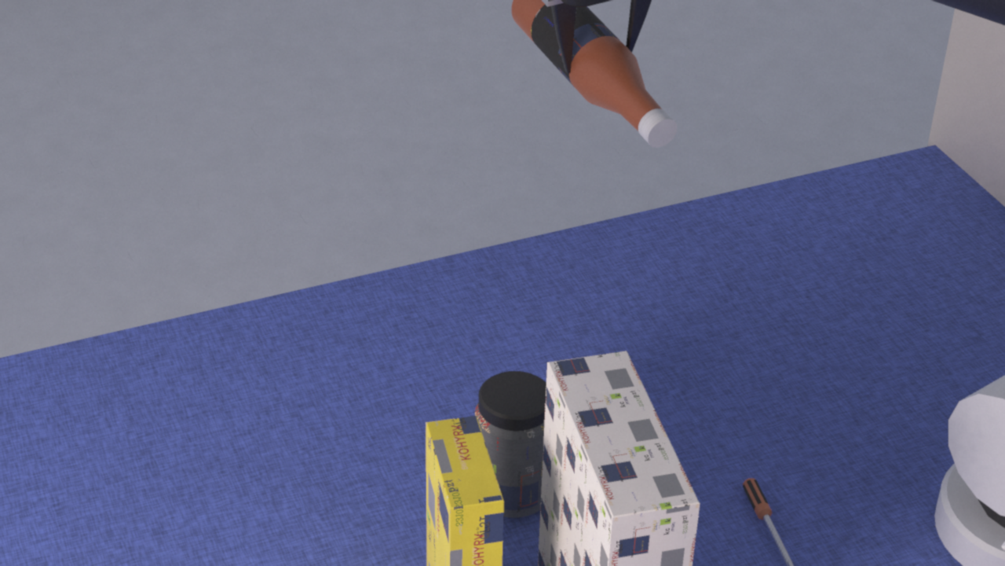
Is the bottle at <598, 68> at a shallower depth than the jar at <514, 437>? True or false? False
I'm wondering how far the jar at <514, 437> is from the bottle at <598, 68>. 0.4 meters
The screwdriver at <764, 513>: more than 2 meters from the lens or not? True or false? False
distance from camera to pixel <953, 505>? 1.3 meters
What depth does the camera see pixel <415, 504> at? 1.4 meters
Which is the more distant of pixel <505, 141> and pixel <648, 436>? Pixel <505, 141>
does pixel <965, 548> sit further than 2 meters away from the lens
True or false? False
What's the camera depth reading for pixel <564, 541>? 1.2 meters
